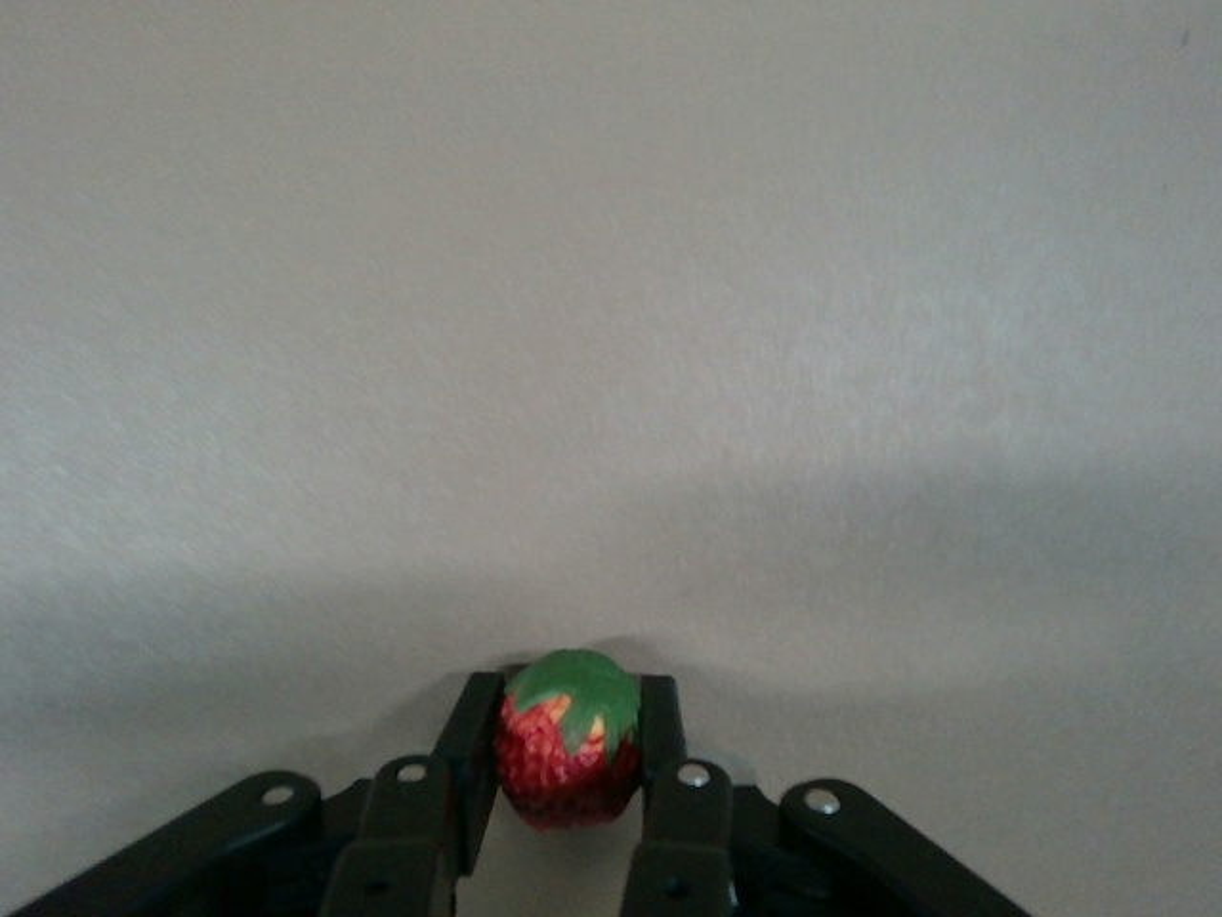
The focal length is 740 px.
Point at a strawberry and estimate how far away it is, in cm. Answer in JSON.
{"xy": [566, 763], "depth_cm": 12.9}
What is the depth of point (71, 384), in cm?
15.7
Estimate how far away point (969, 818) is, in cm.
16.3
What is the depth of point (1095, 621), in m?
0.17
